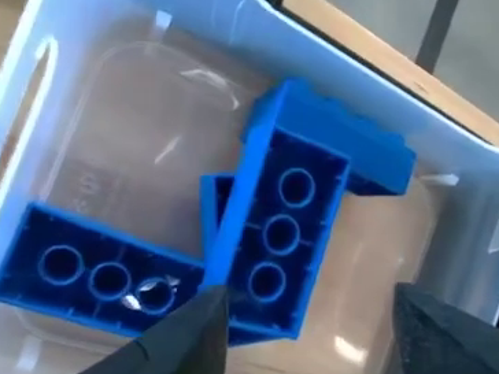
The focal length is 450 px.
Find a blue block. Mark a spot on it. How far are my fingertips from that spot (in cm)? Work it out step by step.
Where the fingertips would meet: at (315, 302), depth ≈ 10.9 cm
Blue block: at (80, 273), depth ≈ 14.1 cm
Ahead = object depth - fingertip depth = 14.1 - 10.9 = 3.2 cm
Right of the fingertips ≈ -7.2 cm
Down from the fingertips ≈ -0.4 cm
Straight-line distance = √(ahead² + right² + down²) = √(3.2² + (-7.2)² + (-0.4)²) = 7.9 cm
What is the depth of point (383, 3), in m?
1.224
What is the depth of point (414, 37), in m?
1.270
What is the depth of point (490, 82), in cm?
140.0
